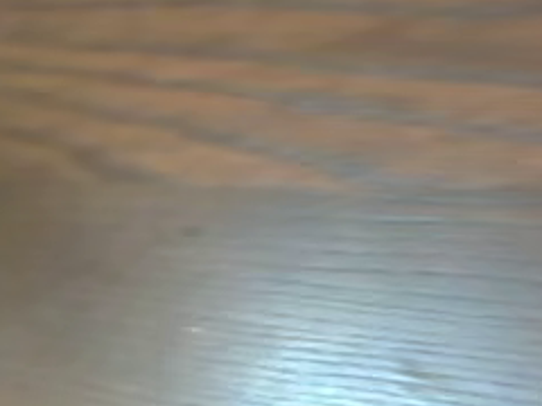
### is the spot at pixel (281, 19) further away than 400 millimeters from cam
No

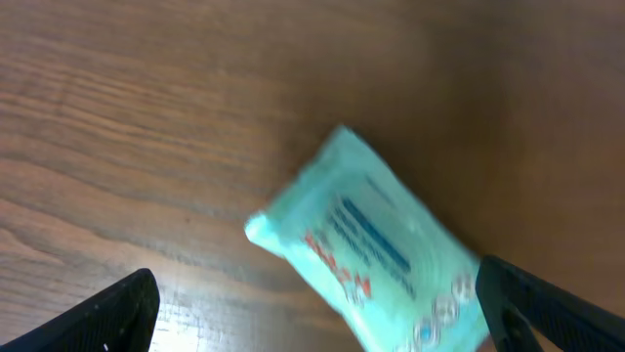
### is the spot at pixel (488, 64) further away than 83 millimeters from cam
Yes

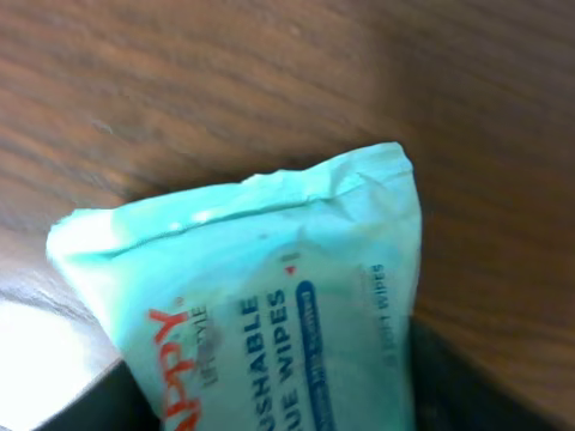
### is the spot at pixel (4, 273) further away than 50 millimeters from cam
Yes

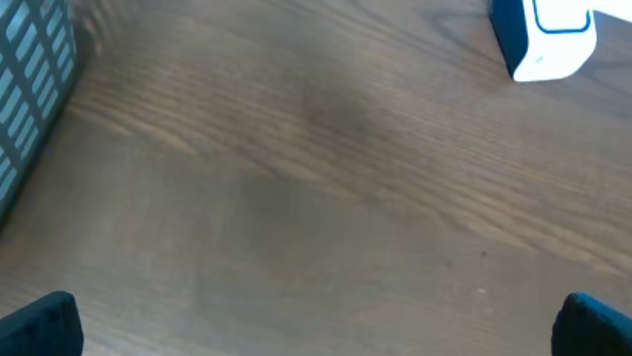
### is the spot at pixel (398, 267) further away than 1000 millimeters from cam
No

